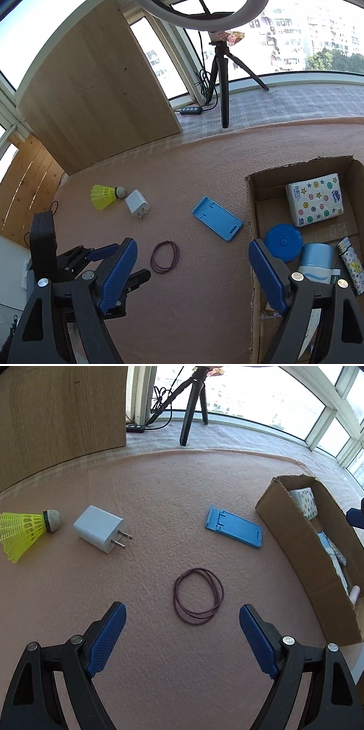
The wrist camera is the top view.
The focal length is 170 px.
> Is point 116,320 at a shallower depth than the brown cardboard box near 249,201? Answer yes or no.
No.
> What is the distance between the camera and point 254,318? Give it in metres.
That's 0.111 m.
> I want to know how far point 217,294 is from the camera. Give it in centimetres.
19.3 cm from the camera.
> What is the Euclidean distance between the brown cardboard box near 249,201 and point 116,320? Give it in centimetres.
Approximately 30.3 cm.
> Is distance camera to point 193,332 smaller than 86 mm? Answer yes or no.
No.
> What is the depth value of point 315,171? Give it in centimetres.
The depth is 17.5 cm.
